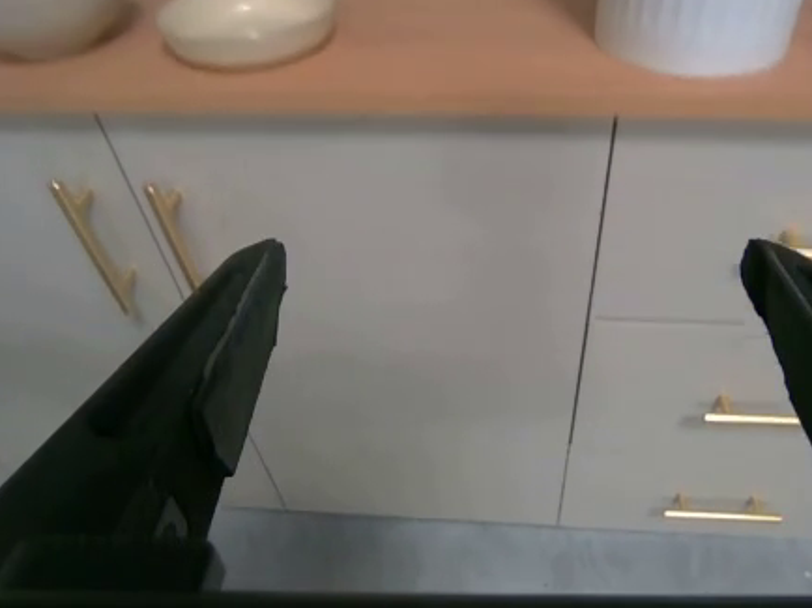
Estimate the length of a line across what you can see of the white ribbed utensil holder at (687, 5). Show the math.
Real size ≈ 13.1 cm
Endpoints: (599, 5), (799, 5)
Size in the image = 799 - 599 = 200 px
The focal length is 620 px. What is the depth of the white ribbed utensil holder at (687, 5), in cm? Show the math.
Distance = focal length × real size / size in the image = 620 × 13.1 / 200 = 40.6 cm
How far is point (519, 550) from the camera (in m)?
0.90
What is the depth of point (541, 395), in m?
0.69
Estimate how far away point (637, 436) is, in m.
0.74
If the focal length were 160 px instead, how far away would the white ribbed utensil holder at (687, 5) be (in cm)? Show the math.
Distance = focal length × real size / size in the image = 160 × 13.1 / 200 = 10.5 cm
